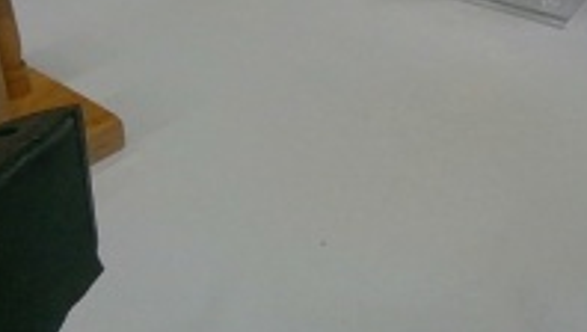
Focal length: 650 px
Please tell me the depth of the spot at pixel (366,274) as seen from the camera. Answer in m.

Around 0.23 m.

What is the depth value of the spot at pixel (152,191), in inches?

Around 10 in.

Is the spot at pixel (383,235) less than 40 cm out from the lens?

Yes.

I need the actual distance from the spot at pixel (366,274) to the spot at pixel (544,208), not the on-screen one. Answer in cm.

Around 8 cm.

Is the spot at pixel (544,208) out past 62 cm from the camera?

No.

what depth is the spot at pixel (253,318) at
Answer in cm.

Around 21 cm.

